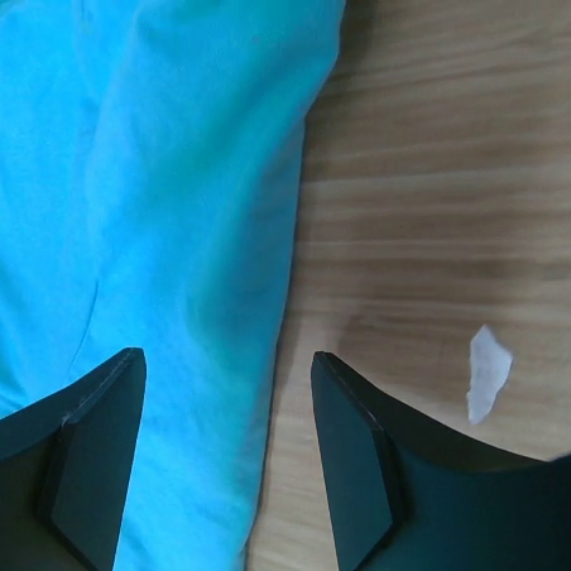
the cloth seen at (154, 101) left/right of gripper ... left
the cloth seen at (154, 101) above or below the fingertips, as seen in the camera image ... above
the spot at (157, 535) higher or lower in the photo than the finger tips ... lower
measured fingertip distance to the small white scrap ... 7.4 cm
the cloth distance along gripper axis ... 4.7 cm
